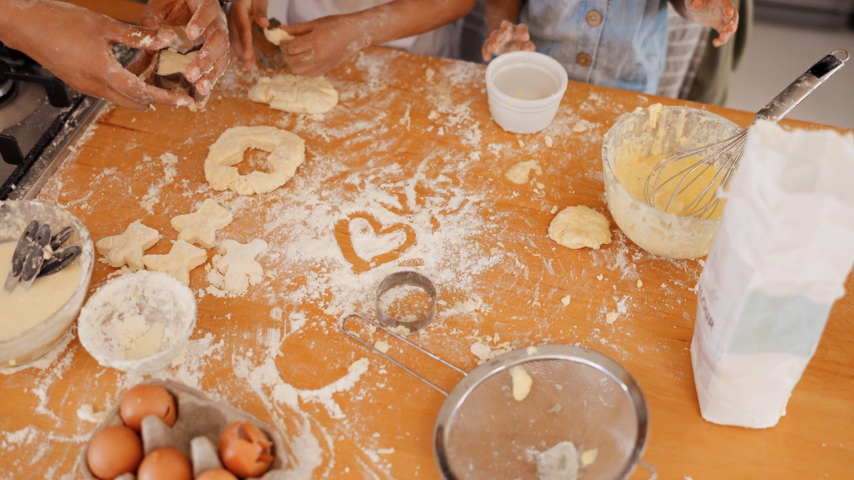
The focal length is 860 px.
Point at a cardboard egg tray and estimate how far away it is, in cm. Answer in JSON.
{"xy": [191, 432], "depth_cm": 71.0}
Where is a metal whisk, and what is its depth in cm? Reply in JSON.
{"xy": [726, 151], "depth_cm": 83.6}
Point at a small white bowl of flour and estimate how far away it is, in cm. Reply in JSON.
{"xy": [137, 321], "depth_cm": 78.8}
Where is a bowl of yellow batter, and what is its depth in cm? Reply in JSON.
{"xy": [638, 165], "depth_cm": 91.4}
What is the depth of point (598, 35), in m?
1.083
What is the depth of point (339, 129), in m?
1.008
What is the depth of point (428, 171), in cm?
96.2
